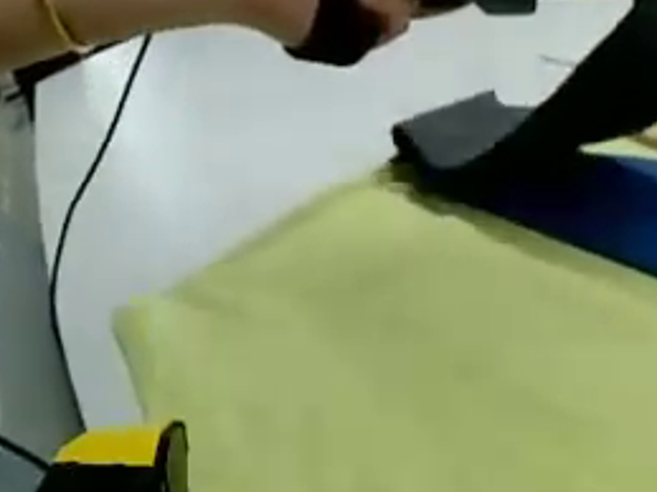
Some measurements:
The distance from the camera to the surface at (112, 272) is 39.9 centimetres.
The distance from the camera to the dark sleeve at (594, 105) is 23.6 centimetres.
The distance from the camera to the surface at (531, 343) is 23.7 centimetres.
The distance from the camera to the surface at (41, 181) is 64.1 centimetres.
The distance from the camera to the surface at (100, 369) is 30.8 centimetres.
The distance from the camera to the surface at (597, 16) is 69.7 centimetres.
